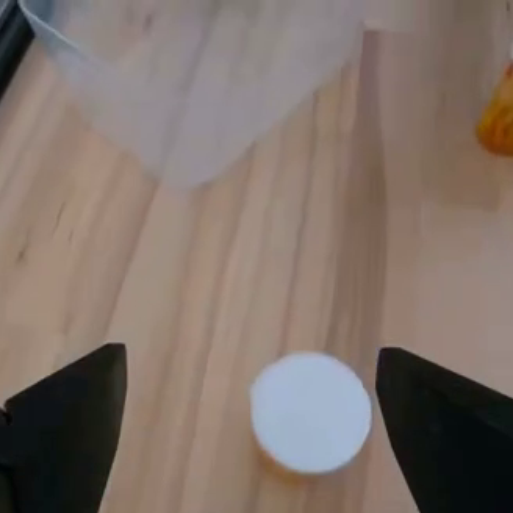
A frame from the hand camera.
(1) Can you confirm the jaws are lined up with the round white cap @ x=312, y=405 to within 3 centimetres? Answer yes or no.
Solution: no
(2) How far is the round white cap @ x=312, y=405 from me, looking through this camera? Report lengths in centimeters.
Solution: 18.8
